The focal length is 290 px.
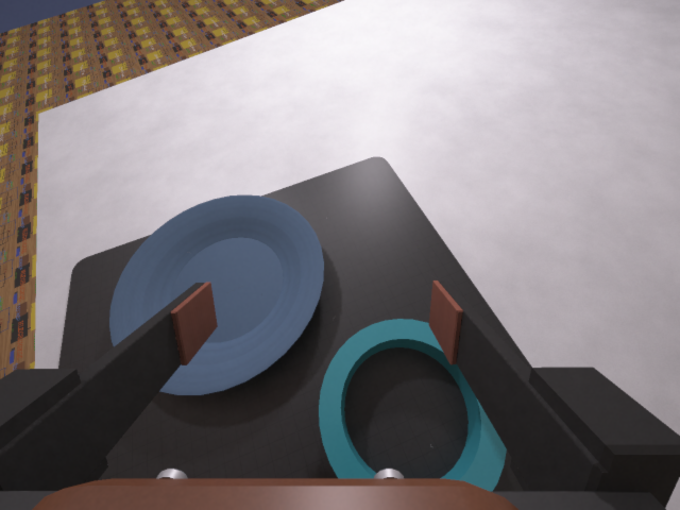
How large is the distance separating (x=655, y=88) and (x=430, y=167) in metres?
0.269

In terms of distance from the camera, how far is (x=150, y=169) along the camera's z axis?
32.7 cm

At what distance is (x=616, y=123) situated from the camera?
0.289 metres

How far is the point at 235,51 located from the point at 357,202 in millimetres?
374

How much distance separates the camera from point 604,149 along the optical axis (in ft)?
0.900

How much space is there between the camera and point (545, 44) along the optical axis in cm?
37.4

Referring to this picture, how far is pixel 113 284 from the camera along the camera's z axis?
0.819 ft

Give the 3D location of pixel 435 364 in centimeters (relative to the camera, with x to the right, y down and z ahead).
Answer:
(6.4, 7.3, 19.1)

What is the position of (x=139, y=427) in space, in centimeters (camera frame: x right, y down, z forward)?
(-13.3, 11.5, 19.0)

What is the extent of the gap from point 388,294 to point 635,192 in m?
0.235

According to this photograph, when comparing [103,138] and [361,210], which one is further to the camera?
[103,138]

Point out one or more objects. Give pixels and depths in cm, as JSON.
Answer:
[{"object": "plate", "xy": [247, 279], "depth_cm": 23.4}]

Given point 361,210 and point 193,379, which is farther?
point 361,210

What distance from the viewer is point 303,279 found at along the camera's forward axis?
8.58 inches

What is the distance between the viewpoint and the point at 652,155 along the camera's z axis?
0.265 metres

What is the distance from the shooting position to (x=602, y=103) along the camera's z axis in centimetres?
30.6

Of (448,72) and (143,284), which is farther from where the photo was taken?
(448,72)

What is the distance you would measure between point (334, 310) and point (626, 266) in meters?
0.222
